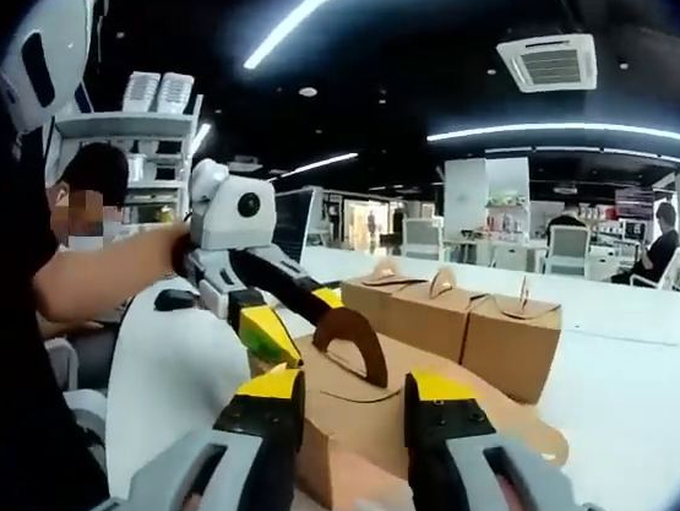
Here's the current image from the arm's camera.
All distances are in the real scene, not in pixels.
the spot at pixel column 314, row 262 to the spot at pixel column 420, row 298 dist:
78.4 cm
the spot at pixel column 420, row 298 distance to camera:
27.7 cm
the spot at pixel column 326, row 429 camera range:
8.7 cm
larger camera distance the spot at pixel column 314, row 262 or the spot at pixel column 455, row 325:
the spot at pixel column 314, row 262
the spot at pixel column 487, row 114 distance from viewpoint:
270.7 cm
